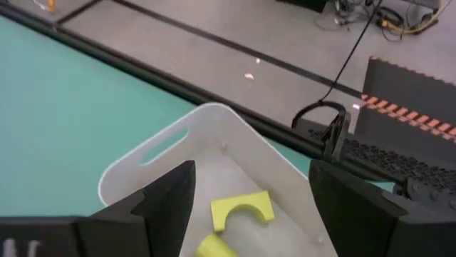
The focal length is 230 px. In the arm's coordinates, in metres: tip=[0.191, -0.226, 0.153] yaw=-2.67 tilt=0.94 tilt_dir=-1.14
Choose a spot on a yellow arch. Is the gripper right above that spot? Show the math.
Yellow arch: pixel (242, 207)
Spot straight below the gripper: (229, 229)
Gap right in the picture ≈ 0.012 m
Gap up in the picture ≈ 0.020 m
Picture right, in the arm's axes = (cos(yaw), sin(yaw)) = (cos(-2.67), sin(-2.67)) = (-0.891, -0.454)
Picture up, in the arm's axes = (-sin(yaw), cos(yaw)) = (0.454, -0.891)
Move = gap right × picture right + gap up × picture up = 0.012 × (-0.891, -0.454) + 0.020 × (0.454, -0.891) = (-0.002, -0.023) m
New position = tip + move = (0.191, -0.226) + (-0.002, -0.023) = (0.189, -0.249) m
Length of the move = √((-0.002)² + (-0.023)²) = 0.023 m
Lined up (within 0.02 m)? 0.023 ≥ 0.02, so no
